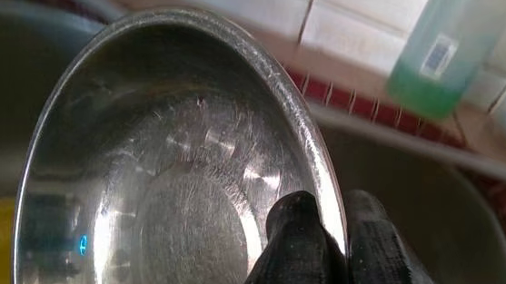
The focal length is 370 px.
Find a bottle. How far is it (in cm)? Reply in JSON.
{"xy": [471, 6], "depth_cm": 24.3}
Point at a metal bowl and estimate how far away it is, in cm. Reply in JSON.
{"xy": [174, 132], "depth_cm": 14.7}
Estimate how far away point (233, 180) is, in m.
0.132
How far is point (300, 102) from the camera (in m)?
0.084
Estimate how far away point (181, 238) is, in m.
0.146
